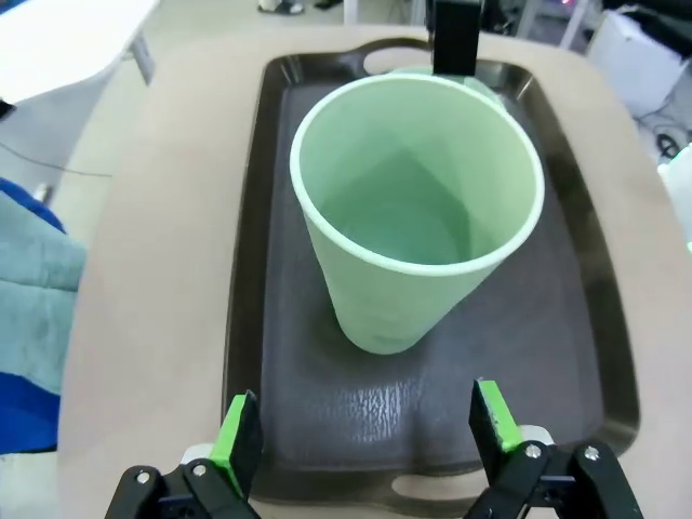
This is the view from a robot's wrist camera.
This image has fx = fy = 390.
How much distance separates the camera from the black tray near [270, 324]?
[a] 26.7 cm [b] 12.3 cm
[a] 26.7 cm
Depth to the spot at [60, 460], please.
[a] 44.8 cm [b] 10.6 cm [c] 21.7 cm
[c] 21.7 cm
dist the black tray near [270, 324] to the pale green cup near [416, 216]?
[a] 7.2 cm [b] 12.5 cm
[b] 12.5 cm
